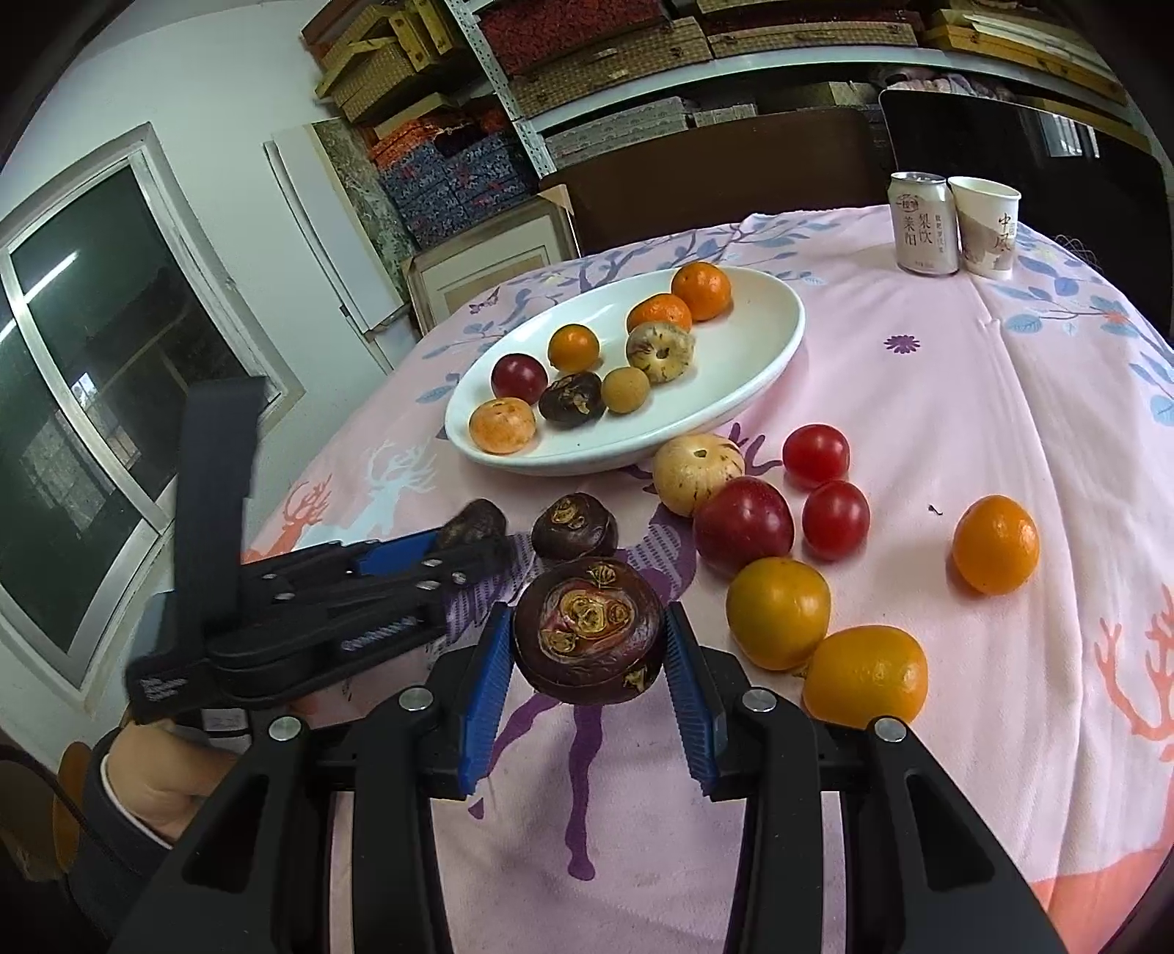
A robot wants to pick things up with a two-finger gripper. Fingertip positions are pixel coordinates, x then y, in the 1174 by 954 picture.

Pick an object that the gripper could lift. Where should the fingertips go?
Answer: [[776, 528], [894, 536]]

